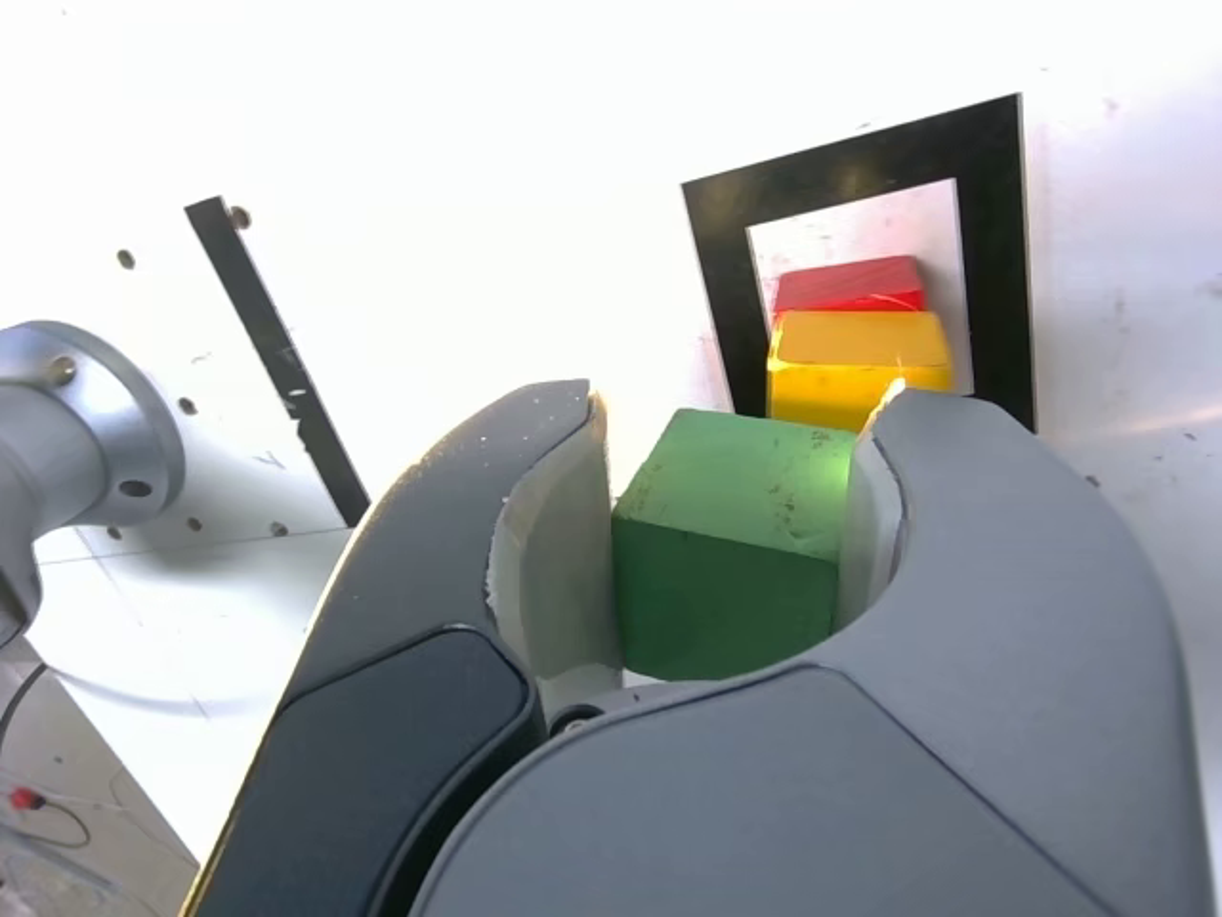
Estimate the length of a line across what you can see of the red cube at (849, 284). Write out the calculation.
Actual size: about 4.3 cm
Opposite edges: (777, 287), (920, 283)
Size in pixels = sqrt((920 - 777)^2 + (287 - 283)^2) = 143 px
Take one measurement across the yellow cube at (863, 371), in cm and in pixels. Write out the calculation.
Actual size: about 3.9 cm
Opposite edges: (768, 371), (951, 371)
Size in pixels = 951 - 768 = 183 px
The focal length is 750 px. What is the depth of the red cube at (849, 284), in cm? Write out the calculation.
Distance = focal length * actual size / size in pixels = 750 * 4.3 / 143 = 22.6 cm
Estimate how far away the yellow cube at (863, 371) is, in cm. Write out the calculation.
Distance = focal length * actual size / size in pixels = 750 * 3.9 / 183 = 16.0 cm
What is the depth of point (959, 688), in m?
0.060
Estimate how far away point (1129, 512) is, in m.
0.252
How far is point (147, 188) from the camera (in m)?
0.289
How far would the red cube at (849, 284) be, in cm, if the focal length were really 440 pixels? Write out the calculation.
Distance = focal length * actual size / size in pixels = 440 * 4.3 / 143 = 13.2 cm
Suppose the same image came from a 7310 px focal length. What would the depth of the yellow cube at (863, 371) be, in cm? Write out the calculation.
Distance = focal length * actual size / size in pixels = 7310 * 3.9 / 183 = 155.8 cm
